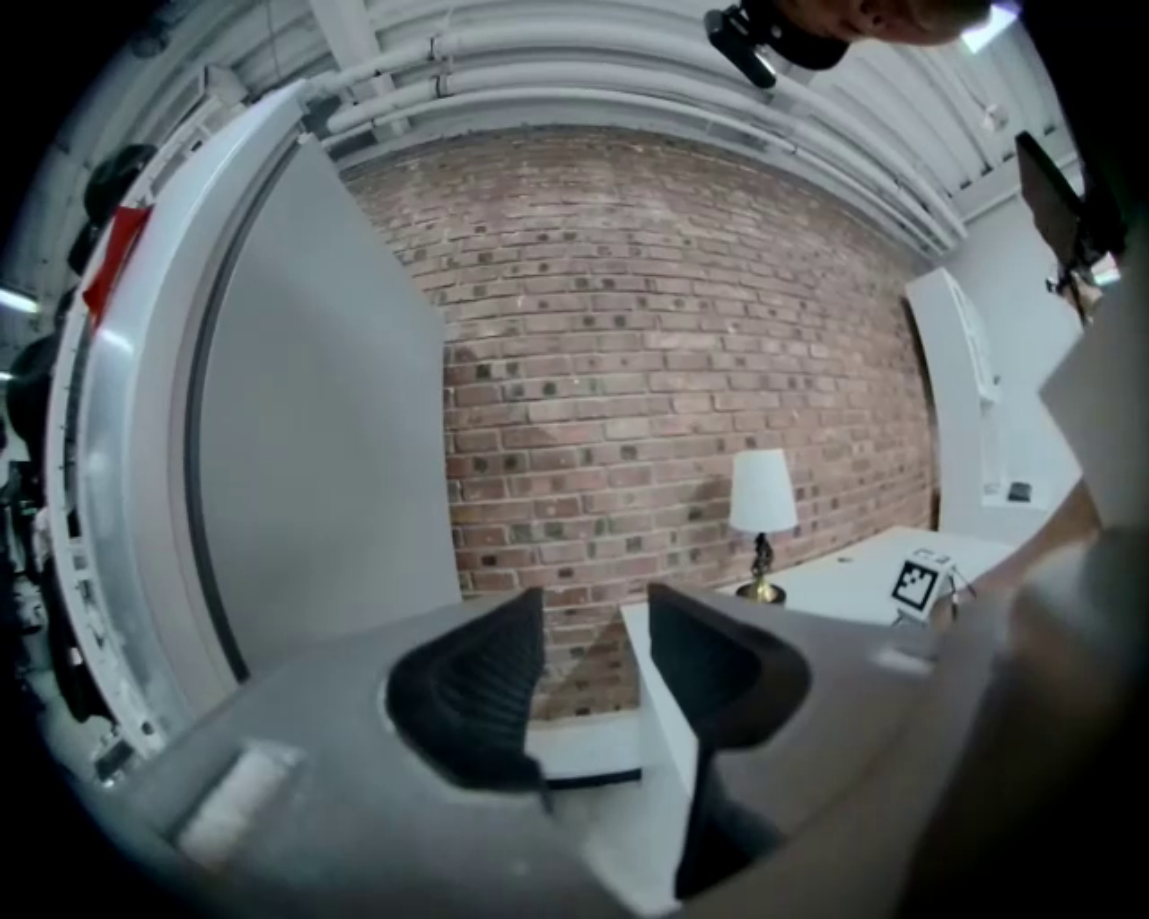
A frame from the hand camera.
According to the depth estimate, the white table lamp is 516 millimeters from the camera.
